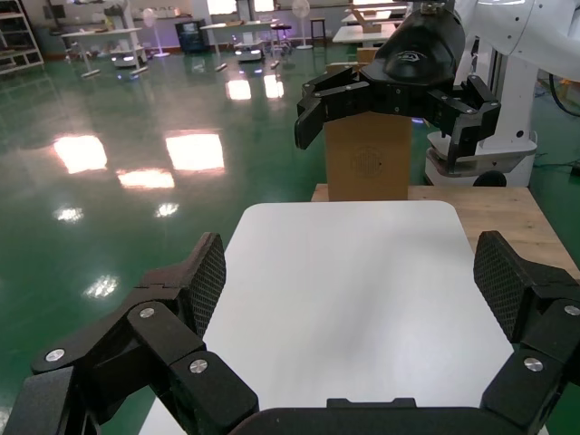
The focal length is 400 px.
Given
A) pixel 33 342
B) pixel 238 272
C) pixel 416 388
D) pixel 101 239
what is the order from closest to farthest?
pixel 416 388
pixel 238 272
pixel 33 342
pixel 101 239

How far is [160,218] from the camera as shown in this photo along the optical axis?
2.628 m

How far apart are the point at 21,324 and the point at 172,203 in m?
1.144

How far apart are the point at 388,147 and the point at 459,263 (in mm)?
730

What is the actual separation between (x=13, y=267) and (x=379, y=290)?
2232mm

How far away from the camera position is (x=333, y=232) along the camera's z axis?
0.985 meters

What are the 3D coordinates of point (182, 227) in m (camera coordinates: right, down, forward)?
(-0.673, 0.061, 2.542)

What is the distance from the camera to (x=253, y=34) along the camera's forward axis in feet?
20.123

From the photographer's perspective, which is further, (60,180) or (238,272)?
(60,180)

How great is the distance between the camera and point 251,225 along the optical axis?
3.299 feet

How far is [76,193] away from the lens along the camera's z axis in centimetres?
292.2

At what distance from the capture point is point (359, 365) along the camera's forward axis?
663 millimetres

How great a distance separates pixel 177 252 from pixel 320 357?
180.2 centimetres

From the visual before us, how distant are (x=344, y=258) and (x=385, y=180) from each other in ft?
2.573

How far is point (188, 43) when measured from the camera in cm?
651.2

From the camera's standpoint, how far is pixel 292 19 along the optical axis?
6.036 metres

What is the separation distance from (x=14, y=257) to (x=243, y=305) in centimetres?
213.8

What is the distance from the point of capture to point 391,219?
1035 mm

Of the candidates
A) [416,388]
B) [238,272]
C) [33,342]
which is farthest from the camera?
[33,342]

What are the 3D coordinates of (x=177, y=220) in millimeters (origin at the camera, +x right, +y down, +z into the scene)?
(-725, 22, 2609)

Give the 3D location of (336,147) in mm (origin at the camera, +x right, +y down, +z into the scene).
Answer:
(185, -276, 1548)

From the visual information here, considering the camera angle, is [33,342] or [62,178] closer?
[33,342]

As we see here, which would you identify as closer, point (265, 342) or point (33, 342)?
point (265, 342)
